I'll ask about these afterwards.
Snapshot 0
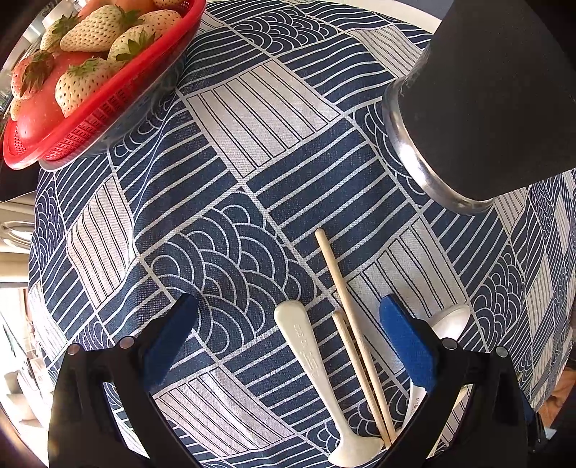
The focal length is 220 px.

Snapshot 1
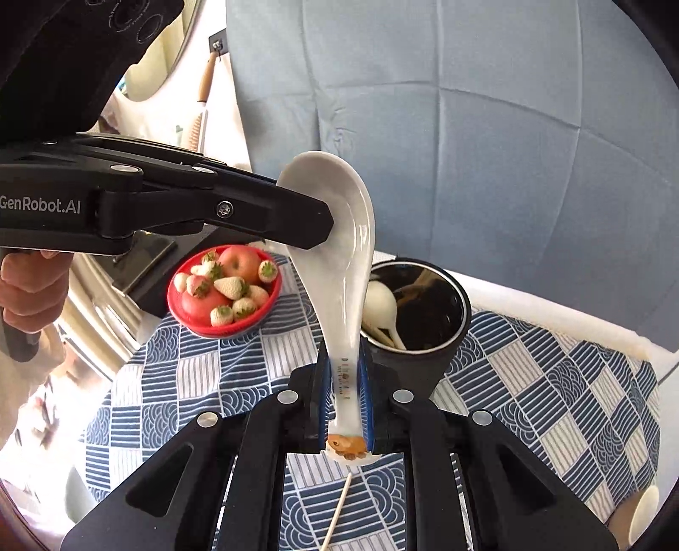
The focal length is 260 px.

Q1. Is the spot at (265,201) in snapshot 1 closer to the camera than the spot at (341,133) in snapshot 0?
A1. Yes.

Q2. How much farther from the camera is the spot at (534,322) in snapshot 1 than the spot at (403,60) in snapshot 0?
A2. 22.6 centimetres.

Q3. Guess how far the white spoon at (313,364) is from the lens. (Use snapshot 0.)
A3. 10.4 centimetres.

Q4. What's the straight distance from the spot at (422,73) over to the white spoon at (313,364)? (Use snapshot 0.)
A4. 16.8 centimetres.

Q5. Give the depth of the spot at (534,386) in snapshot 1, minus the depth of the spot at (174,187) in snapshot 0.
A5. 15.6 centimetres.

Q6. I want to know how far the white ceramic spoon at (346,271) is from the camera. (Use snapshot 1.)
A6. 9.5 centimetres.

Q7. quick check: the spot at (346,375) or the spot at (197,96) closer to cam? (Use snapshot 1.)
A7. The spot at (346,375).

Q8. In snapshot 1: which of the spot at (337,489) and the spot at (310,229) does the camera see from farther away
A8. The spot at (337,489).

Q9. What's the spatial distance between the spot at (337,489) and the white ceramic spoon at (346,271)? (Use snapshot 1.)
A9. 25.7 centimetres.

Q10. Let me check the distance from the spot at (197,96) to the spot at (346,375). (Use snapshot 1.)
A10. 53.8 centimetres.

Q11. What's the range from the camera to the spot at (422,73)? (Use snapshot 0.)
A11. 7.8 centimetres.

